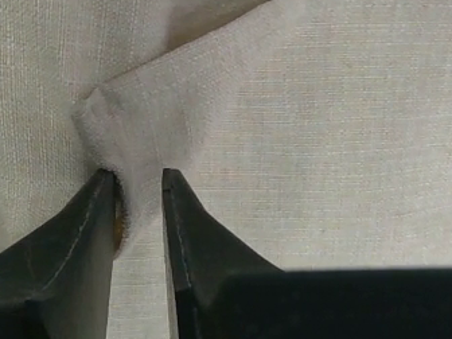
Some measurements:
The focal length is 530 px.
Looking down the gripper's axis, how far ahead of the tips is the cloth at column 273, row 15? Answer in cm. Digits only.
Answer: 5
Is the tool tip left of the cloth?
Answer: Yes.
